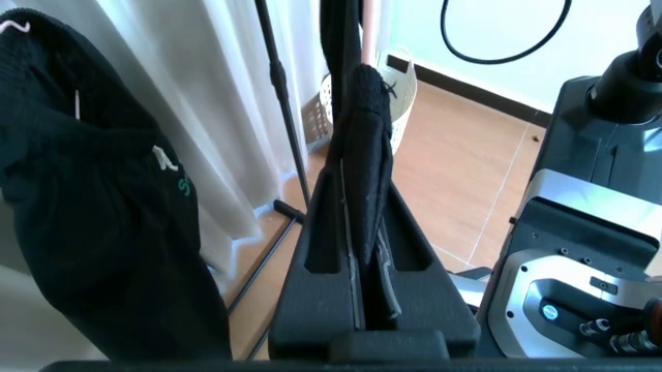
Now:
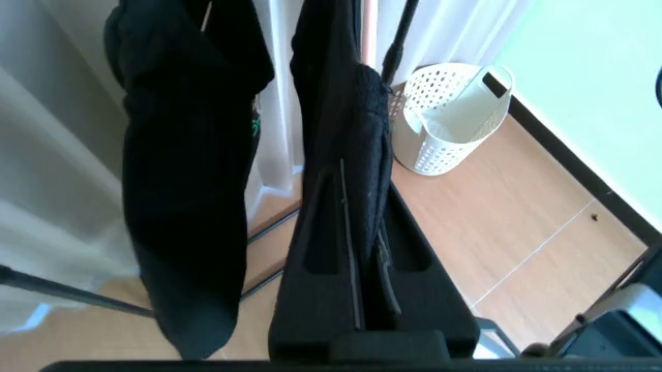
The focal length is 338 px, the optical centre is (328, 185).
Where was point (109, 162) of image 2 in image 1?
hidden
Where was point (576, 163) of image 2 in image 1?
[499, 100]
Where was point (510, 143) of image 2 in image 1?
[438, 107]
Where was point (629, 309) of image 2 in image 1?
[539, 194]
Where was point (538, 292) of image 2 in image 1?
hidden
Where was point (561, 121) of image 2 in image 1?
[469, 70]
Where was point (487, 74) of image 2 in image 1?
[388, 57]
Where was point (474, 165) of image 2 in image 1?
[415, 139]
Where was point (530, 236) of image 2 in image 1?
[489, 178]
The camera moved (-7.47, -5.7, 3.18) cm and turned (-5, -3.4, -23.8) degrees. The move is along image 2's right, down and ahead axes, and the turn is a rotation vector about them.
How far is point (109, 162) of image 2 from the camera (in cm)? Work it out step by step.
Match in image 1: hidden, so can't triangulate
Depth ≈ 71.8 cm
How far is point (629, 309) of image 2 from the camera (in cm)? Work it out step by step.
Match in image 1: (539, 194)
Lens distortion: small
Without the rotation = (539, 194) rotated by (5, 3.4, 23.8) degrees = (549, 256)
Shift in x = 549 − 629 = -80 px
Pixels from centre = 549 − 328 = 221 px
Depth = (focal length × move right − pixels from centre × move ahead) ÷ shift = (338 × (-7.47) − 221 × 3.18) ÷ (-80) = (-2524.86 − 702.78) ÷ (-80) = -3227.64 ÷ (-80) = 40.3 cm
